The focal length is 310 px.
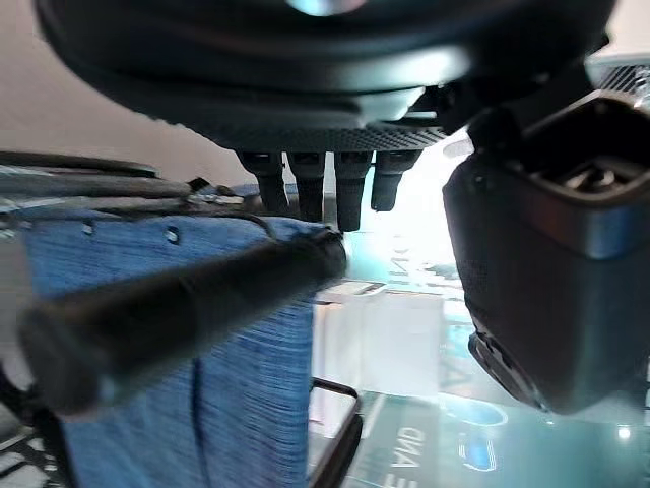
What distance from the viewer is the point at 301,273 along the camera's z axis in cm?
12.0

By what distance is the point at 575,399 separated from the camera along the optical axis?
0.229 ft

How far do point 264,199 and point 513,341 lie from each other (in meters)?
0.112

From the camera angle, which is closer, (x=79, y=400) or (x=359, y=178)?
(x=79, y=400)

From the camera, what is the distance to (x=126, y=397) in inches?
2.90

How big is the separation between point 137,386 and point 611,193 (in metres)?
0.104

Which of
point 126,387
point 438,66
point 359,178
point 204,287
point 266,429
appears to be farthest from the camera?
point 266,429

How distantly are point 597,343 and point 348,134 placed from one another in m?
0.070

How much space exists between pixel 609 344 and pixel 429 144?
2.46 inches

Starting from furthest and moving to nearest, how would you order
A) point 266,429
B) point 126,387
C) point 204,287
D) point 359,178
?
1. point 266,429
2. point 359,178
3. point 204,287
4. point 126,387

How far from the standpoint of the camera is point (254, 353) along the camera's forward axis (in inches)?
9.28

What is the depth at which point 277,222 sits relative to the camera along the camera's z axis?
0.673ft

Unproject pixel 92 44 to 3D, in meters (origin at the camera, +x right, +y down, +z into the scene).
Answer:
(-0.037, -0.031, 0.045)

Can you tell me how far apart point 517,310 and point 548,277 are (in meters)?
0.014

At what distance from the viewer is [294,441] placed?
0.234m

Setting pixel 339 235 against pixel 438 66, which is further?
pixel 339 235

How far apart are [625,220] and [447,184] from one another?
0.097 ft

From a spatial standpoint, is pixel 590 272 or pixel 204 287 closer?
pixel 590 272

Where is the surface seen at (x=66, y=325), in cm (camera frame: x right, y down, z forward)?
(-6.2, 1.6, 6.9)

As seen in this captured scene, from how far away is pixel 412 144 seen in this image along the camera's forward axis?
86 mm

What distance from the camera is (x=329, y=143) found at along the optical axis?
3.24 inches

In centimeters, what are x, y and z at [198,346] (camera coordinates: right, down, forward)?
(-4.0, 2.6, 8.8)

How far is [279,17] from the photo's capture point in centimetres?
4.4
